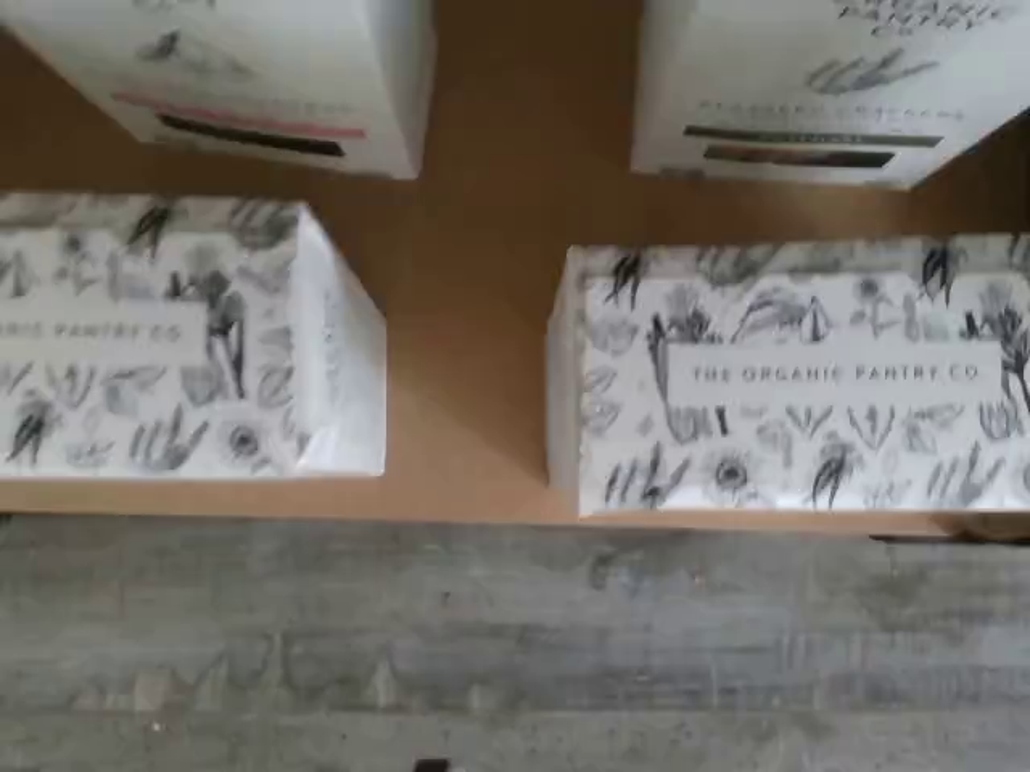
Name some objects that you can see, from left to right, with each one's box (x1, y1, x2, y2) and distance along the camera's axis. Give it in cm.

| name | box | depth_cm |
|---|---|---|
| white patterned box | [0, 193, 386, 479] | 22.2 |
| white patterned box | [0, 0, 436, 179] | 31.4 |
| white patterned box | [549, 235, 1030, 516] | 22.7 |
| white patterned box | [632, 0, 1030, 188] | 31.7 |

